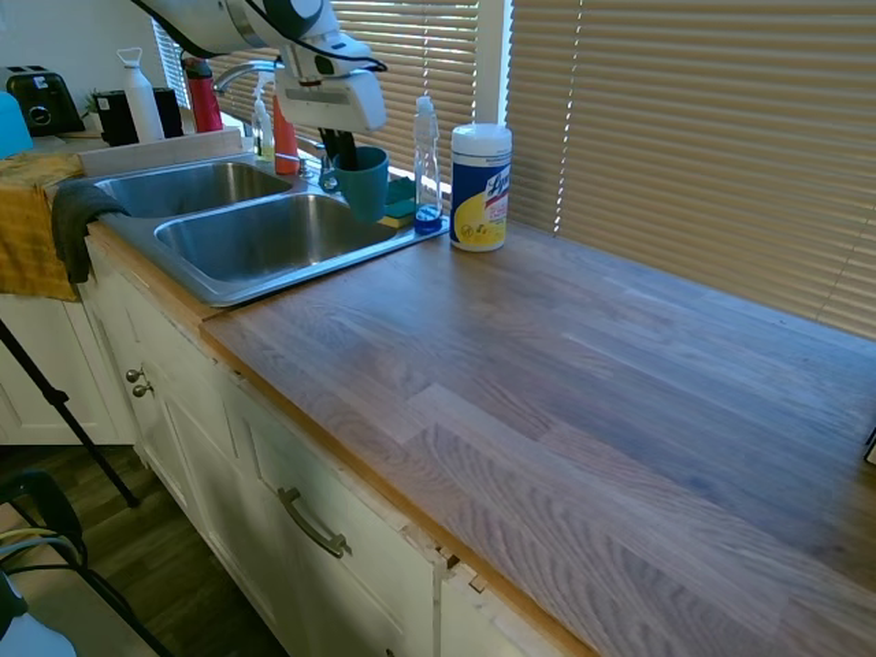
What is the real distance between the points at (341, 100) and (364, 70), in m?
0.051
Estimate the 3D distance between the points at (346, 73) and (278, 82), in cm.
16.3
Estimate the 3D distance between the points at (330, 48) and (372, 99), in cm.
7.9
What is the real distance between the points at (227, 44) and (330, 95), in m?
0.147
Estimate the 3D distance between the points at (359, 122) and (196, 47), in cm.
21.0
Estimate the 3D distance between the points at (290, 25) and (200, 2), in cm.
10.0
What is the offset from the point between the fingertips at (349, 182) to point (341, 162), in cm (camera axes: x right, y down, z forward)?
-0.7, -2.1, -3.6
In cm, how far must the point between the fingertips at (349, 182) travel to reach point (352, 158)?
4.4
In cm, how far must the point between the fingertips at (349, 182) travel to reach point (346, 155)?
5.3
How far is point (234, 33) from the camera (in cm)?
61.6
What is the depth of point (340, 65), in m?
0.678
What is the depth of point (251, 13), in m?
0.592
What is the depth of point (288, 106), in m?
0.815
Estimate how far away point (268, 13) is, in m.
0.588
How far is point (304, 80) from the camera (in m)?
0.735
